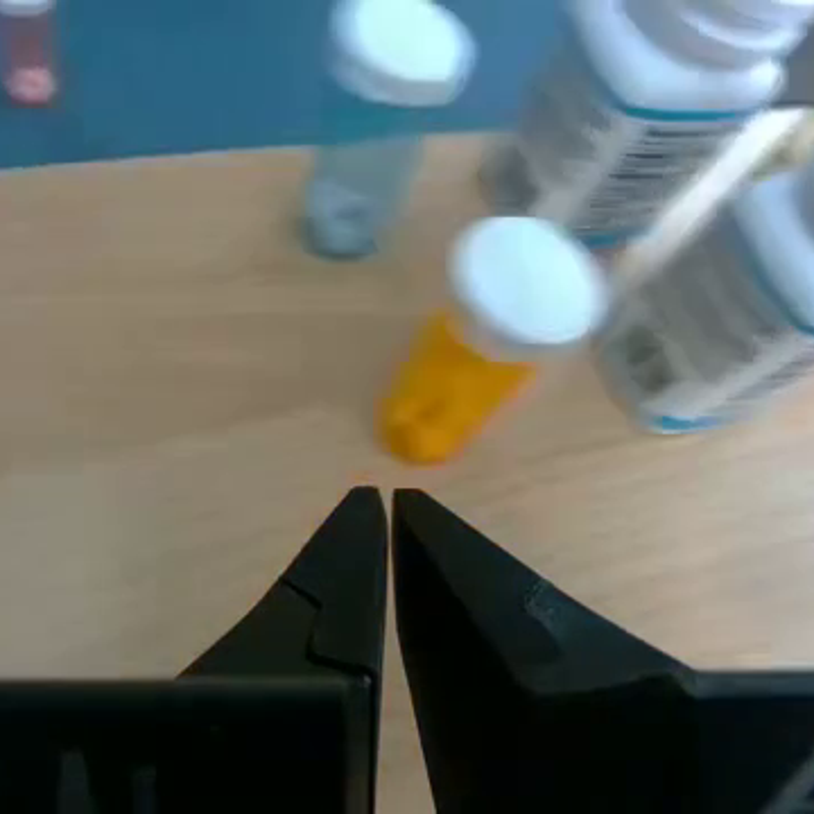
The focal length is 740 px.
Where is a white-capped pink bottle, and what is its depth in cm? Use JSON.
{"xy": [28, 75], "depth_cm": 36.7}
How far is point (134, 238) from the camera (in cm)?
18.2
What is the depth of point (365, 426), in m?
0.17
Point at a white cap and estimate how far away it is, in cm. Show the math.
Position in the image: (405, 48)
Edge pixels: (333, 53), (473, 53)
Size in pixels = 473 − 333 = 140 px
Real size ≈ 2.9 cm
Depth = focal length × real size ÷ size in pixels = 740 × 2.9 ÷ 140 = 15.3 cm
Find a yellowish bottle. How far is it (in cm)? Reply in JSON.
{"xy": [525, 308], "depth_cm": 12.2}
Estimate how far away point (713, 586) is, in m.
0.18
